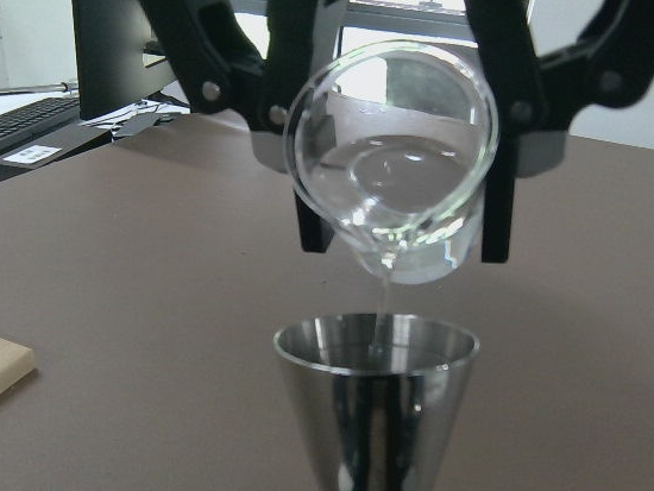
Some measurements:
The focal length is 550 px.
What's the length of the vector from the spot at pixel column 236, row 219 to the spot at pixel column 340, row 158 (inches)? 20.5
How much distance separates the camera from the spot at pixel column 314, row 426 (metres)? 0.122
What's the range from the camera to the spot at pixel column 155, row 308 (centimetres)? 47.4
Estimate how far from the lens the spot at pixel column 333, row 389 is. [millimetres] 112
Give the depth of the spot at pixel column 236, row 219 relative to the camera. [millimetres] 645
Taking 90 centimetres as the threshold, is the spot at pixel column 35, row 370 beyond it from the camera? nope
